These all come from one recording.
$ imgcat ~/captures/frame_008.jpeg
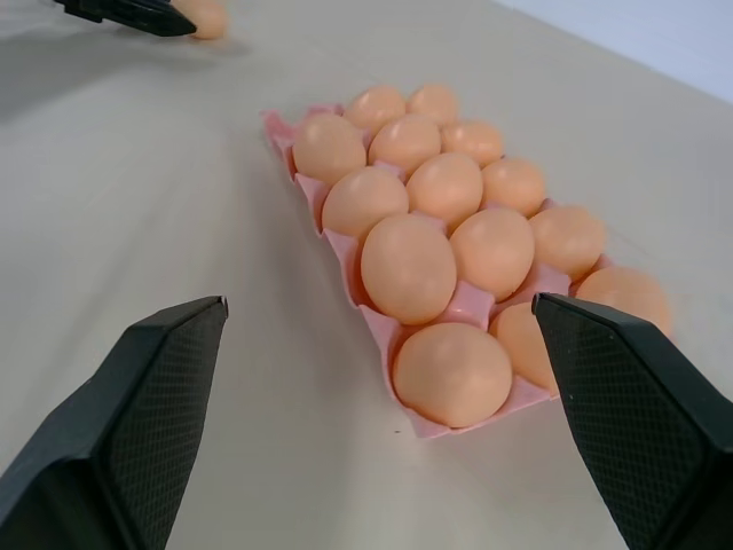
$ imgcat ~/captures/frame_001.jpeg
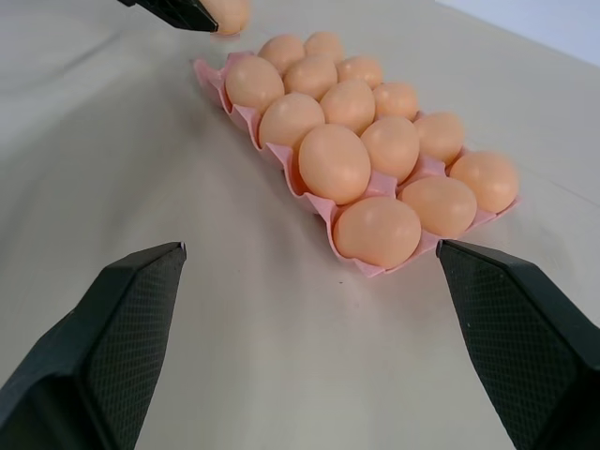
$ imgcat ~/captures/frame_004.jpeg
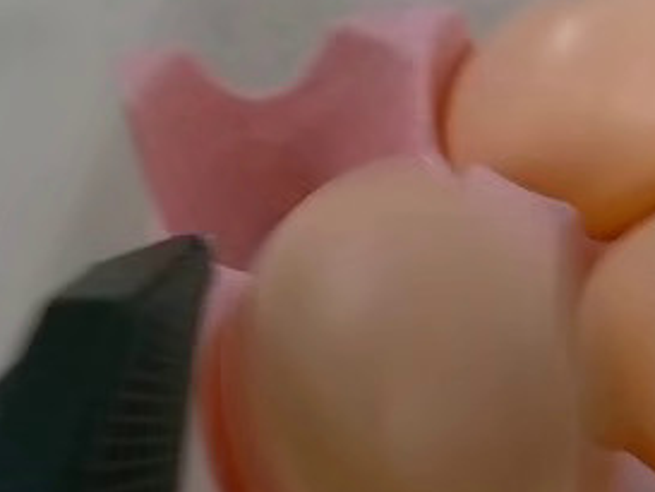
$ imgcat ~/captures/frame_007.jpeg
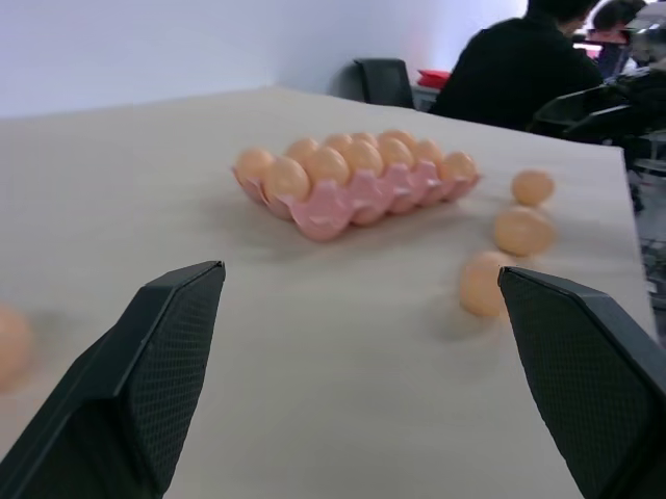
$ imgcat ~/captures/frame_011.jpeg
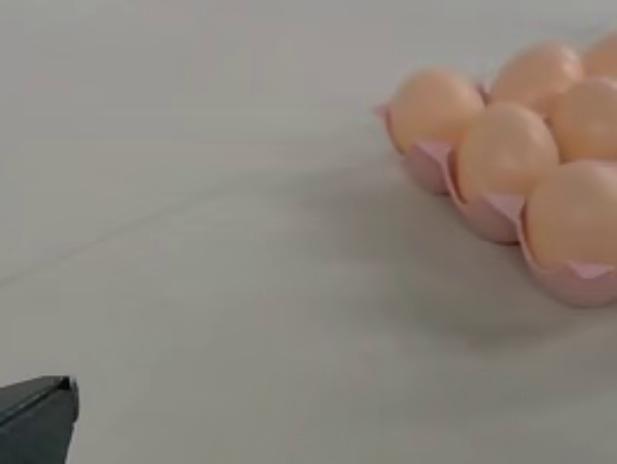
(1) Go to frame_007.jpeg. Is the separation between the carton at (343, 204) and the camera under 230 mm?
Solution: no
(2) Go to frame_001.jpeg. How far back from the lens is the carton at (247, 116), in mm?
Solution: 245 mm or so.
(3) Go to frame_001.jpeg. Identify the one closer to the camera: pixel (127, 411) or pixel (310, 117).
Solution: Pixel (127, 411), by the look of it.
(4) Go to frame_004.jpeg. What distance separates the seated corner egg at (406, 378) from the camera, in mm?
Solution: That's 103 mm.
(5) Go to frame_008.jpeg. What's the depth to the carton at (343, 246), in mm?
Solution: It's 208 mm away.
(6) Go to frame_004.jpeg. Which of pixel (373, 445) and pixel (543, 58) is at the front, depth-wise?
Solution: It's pixel (373, 445).
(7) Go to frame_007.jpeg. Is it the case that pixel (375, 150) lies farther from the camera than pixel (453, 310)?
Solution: yes
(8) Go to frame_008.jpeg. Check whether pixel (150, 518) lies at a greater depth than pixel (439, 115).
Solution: no
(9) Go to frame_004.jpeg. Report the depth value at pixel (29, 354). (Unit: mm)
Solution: Its depth is about 74 mm.
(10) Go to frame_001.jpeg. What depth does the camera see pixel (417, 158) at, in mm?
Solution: Roughly 246 mm.
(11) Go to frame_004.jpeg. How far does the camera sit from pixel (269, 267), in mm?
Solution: About 116 mm.
